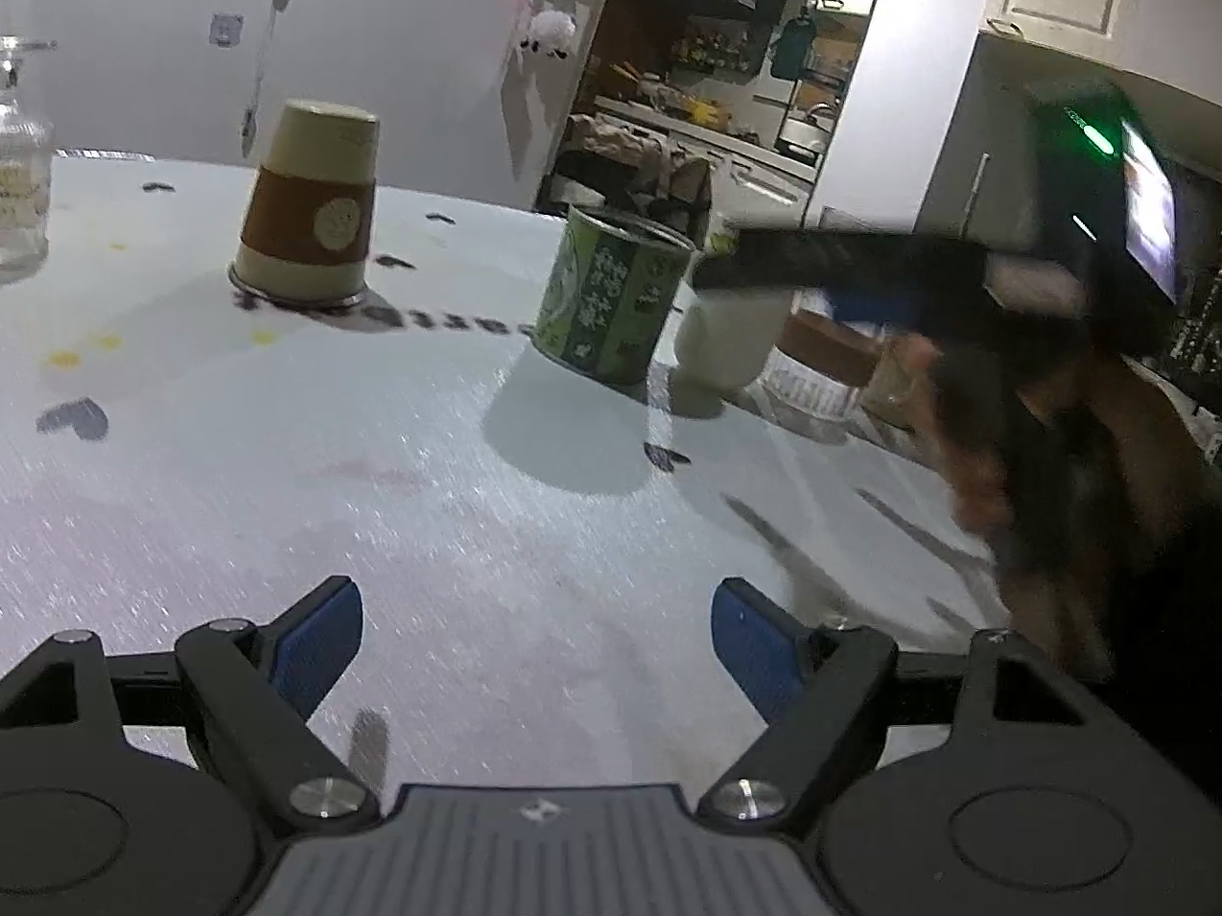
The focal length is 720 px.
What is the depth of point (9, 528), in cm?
16.4
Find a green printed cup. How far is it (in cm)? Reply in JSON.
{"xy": [617, 270], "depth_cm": 36.3}
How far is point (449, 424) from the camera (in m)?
0.30
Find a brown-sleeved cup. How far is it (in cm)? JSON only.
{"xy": [302, 252], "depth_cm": 35.1}
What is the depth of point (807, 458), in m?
0.38
